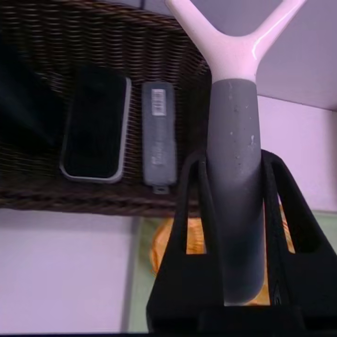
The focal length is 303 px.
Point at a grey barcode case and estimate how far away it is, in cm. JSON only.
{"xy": [158, 131], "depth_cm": 35.3}
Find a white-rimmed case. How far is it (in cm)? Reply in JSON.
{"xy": [95, 127], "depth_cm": 33.2}
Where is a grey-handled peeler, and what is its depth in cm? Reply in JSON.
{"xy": [233, 107], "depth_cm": 11.7}
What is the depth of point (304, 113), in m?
0.444
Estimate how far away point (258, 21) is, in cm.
30.9
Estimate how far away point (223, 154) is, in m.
0.115
